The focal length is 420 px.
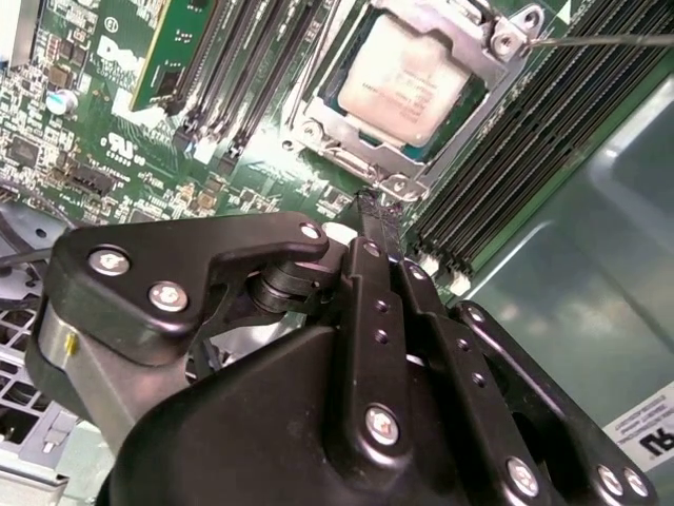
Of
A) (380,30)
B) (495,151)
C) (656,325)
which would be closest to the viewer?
(656,325)

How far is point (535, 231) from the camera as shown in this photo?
7.91 inches

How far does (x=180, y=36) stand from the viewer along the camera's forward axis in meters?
0.146

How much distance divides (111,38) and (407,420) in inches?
7.08

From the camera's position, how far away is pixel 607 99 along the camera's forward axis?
0.173 metres

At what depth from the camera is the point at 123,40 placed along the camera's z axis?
0.165m

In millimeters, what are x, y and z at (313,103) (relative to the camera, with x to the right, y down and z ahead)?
(-9, -60, 171)

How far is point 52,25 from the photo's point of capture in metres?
0.162

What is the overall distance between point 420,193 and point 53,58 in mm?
165

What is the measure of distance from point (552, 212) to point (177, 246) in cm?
17.6

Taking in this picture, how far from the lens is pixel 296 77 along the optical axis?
17.0 cm

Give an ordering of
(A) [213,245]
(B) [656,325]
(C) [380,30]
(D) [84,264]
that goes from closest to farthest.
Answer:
1. (D) [84,264]
2. (A) [213,245]
3. (B) [656,325]
4. (C) [380,30]

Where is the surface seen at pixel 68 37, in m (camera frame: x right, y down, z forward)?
(-0.106, -0.085, 0.165)

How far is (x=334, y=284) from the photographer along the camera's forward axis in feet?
0.379

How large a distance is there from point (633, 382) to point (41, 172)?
0.254 meters

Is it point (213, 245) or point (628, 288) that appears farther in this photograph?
point (628, 288)

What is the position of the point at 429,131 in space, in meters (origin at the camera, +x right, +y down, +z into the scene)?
(0.039, -0.050, 0.175)

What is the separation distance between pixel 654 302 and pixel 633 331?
0.46 inches

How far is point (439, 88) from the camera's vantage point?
166 millimetres

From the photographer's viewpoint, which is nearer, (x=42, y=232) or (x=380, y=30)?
(x=380, y=30)

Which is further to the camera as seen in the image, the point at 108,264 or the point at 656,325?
the point at 656,325

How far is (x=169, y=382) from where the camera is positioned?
0.226 feet
